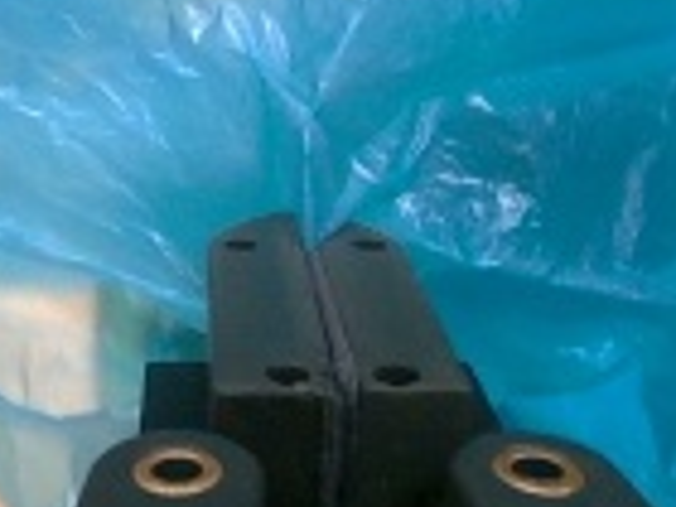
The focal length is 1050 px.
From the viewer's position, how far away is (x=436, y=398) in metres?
0.081

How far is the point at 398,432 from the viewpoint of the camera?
81mm

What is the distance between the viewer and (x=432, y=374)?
8.3 centimetres

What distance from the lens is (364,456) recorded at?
8.1 centimetres

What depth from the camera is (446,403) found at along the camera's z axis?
81 mm

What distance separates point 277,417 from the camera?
0.080m

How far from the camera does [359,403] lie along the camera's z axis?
0.263ft

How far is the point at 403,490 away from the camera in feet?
0.269

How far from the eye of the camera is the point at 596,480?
7.4 centimetres
